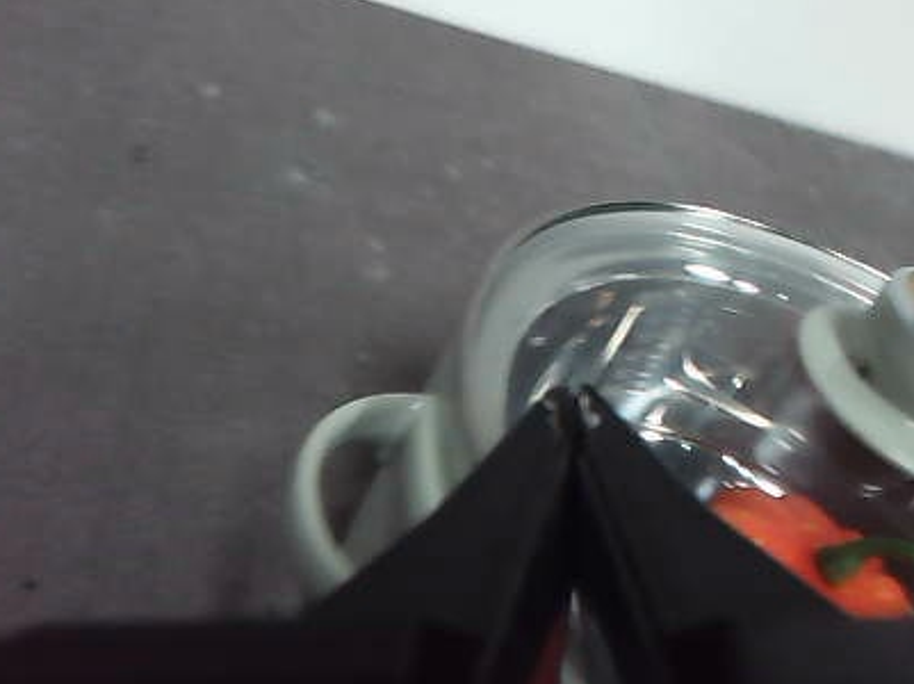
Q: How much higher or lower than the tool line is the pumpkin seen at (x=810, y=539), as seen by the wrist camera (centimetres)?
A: down by 13 centimeters
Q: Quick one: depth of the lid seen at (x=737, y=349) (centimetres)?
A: about 38 centimeters
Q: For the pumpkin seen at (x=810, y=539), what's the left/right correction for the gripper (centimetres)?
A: right by 7 centimeters
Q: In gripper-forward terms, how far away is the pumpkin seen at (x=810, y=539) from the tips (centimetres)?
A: about 15 centimeters
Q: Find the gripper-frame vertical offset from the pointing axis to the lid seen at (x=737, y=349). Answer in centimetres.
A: down by 11 centimeters
